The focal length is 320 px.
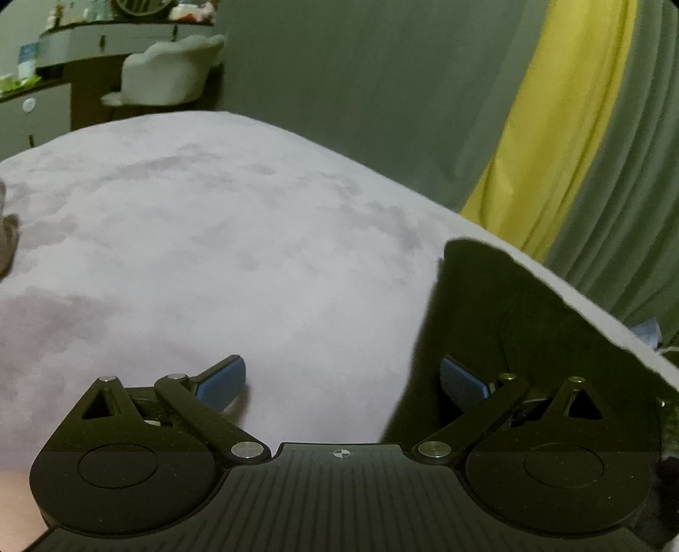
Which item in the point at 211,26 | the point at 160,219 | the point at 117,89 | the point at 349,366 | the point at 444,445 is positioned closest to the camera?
the point at 444,445

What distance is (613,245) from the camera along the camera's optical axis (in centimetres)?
93.2

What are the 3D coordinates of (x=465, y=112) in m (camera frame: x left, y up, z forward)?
(-0.395, 0.557, 0.906)

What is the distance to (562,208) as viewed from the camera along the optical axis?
94.4 centimetres

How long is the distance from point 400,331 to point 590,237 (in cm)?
116.0

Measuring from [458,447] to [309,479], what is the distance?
35 millimetres

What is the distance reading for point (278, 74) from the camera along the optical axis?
116.8cm

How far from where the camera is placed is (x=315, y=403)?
17.7 cm

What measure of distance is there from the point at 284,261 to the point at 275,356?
0.100m

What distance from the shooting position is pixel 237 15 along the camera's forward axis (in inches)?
44.04

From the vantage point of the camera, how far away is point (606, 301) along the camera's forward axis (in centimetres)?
104.7

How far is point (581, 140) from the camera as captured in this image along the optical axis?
0.788 metres

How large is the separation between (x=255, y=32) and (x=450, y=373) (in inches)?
64.20

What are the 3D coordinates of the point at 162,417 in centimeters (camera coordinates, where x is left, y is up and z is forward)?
(5.8, -4.4, 8.1)

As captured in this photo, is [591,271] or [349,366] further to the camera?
[591,271]

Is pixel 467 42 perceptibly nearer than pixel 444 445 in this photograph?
No

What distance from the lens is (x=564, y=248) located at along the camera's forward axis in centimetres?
102.2

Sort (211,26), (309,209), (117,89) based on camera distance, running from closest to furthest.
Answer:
(309,209)
(117,89)
(211,26)

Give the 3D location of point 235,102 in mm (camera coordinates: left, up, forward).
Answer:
(553, 873, 1336)

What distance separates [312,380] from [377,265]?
15.0 cm

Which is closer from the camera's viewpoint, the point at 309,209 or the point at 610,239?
the point at 309,209

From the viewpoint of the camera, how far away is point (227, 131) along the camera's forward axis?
0.472m

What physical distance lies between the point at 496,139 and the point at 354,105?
538 mm
